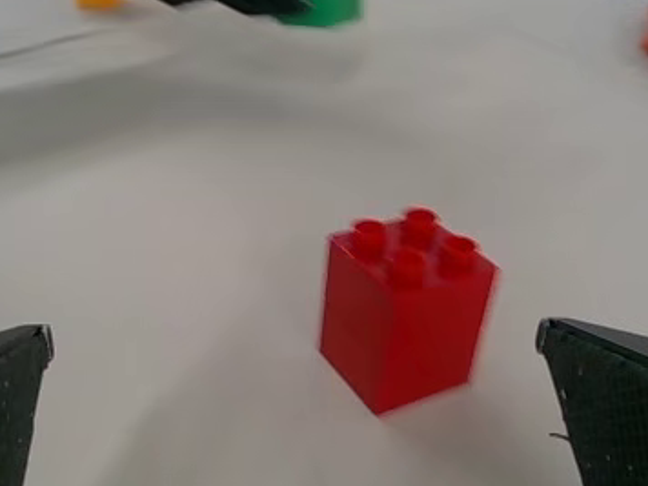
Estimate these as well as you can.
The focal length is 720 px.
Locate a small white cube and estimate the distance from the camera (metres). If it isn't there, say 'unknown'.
unknown
How far away from the viewer does pixel <124, 22> sit, in metres?
Approximately 0.479 meters
Locate a red cube and estimate the distance from the camera (metres). If it isn't there, say 'unknown'.
<406, 308>, 0.165 meters
